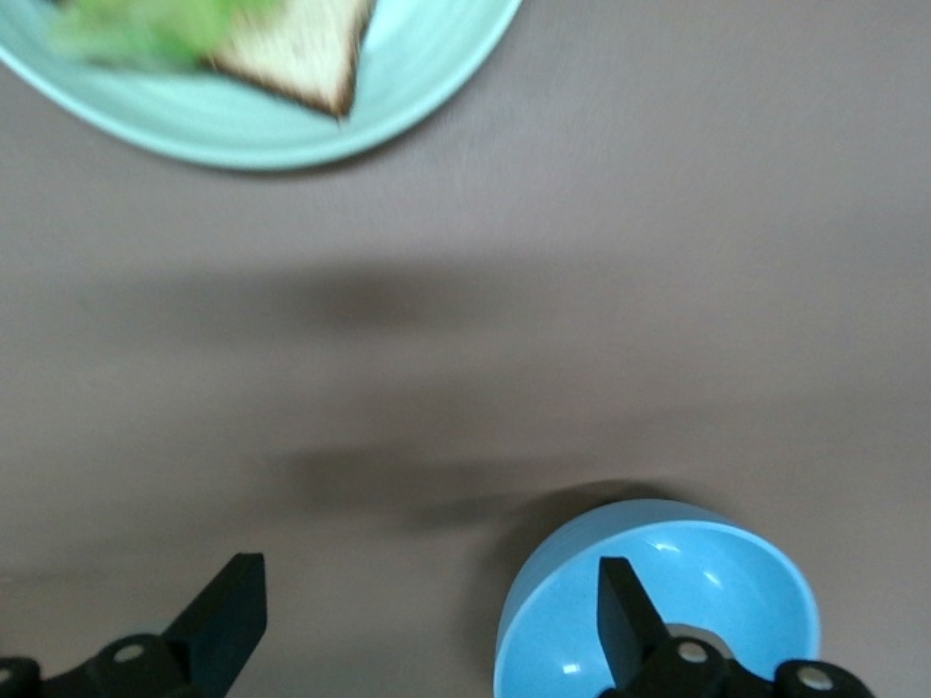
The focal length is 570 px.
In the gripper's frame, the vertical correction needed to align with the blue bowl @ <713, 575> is 1.9 inches down.
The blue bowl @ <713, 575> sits 6.4 inches from the gripper's fingertips.
